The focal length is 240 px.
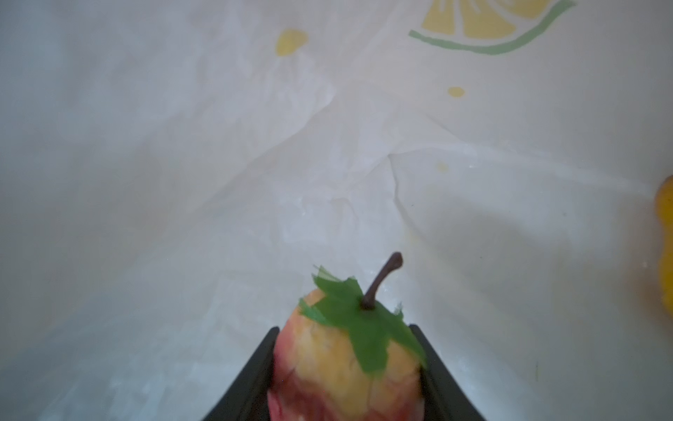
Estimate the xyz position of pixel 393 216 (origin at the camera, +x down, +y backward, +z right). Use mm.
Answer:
(9, -209, 44)

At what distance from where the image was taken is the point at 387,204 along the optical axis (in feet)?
0.70

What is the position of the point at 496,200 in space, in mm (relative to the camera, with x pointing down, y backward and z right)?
(-3, -180, 117)

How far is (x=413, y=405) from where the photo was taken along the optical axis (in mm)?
60

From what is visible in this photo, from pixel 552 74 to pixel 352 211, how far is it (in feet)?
0.66

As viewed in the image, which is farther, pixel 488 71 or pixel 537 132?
pixel 488 71

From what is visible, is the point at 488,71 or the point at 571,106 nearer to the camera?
the point at 571,106

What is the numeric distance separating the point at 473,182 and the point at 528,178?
0.118ft

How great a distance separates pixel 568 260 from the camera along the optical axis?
15.2 centimetres

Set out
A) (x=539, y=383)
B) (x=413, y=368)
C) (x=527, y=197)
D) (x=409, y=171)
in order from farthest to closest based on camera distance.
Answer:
(x=409, y=171)
(x=527, y=197)
(x=539, y=383)
(x=413, y=368)

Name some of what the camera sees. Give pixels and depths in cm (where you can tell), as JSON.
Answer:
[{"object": "yellow-red pear", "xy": [346, 364], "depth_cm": 6.5}, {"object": "lemon", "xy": [668, 205]}]

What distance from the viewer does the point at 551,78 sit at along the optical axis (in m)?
0.20

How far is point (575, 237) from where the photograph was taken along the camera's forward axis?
154 millimetres

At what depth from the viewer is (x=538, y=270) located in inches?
6.17

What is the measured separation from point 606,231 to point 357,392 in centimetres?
18.6

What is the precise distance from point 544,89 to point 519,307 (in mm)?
166

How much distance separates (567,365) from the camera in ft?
0.45

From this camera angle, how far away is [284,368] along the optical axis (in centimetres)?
6.9
